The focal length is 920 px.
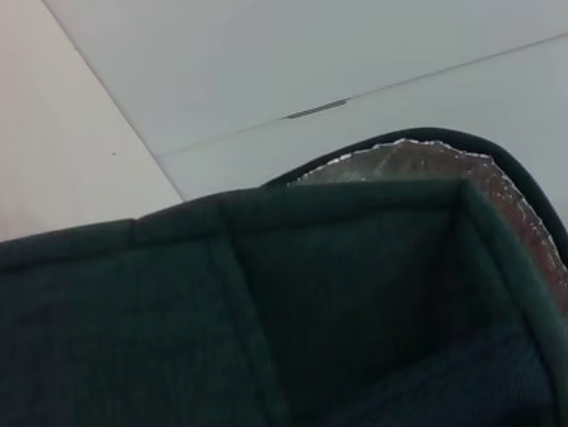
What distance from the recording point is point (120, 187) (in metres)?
0.57

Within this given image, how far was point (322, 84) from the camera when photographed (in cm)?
60.7

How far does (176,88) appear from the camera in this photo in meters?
0.59

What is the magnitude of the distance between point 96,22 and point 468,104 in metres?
0.27

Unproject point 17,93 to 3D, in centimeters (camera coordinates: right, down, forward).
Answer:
(-12.3, -5.6, 44.0)

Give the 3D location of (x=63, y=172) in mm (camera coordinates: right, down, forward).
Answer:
(-110, -21, 475)

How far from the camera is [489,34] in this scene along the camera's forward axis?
583mm

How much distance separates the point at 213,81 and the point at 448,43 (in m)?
0.15

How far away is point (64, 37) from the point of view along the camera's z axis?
0.53 metres

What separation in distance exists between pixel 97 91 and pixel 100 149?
0.133 ft

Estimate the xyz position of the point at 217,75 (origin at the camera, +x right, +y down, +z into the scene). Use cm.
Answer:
(-4.1, -8.7, 58.3)

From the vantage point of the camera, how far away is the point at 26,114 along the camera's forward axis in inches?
17.53

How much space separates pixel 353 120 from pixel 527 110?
0.13m

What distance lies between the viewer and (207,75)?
22.88 inches

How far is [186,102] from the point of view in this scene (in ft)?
1.98

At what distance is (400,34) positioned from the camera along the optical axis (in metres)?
0.57
